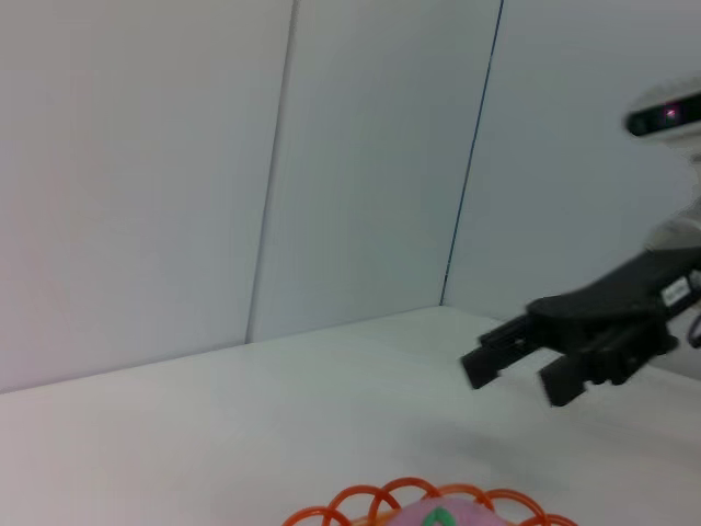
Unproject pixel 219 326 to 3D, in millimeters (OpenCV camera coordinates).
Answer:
(-108, 52, 585)

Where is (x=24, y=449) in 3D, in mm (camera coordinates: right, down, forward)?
(-181, 105, 383)

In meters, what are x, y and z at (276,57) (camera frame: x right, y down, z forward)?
(-0.054, -0.170, 0.545)

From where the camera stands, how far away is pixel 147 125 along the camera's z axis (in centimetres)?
47.3

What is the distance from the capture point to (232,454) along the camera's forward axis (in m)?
0.413

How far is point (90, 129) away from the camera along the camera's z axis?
0.443m

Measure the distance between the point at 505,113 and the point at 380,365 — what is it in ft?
1.222

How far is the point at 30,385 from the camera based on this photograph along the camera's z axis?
466 millimetres

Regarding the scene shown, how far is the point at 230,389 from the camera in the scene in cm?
51.1

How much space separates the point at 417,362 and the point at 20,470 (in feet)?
1.222

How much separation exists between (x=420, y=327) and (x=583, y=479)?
1.091ft

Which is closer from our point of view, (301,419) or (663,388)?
(301,419)

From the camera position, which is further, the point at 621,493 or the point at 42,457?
the point at 621,493

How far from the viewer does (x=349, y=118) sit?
0.636 metres

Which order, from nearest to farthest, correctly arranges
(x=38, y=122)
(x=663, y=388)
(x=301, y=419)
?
(x=38, y=122)
(x=301, y=419)
(x=663, y=388)

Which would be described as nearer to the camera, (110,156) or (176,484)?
(176,484)

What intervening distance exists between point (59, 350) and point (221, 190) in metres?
0.171

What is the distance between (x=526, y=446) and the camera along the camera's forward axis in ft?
1.605

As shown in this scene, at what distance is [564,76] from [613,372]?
1.697ft

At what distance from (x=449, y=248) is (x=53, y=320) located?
0.520 metres

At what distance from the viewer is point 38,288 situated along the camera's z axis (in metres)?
0.450

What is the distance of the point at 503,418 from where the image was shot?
21.19 inches

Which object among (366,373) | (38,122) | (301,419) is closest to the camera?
(38,122)
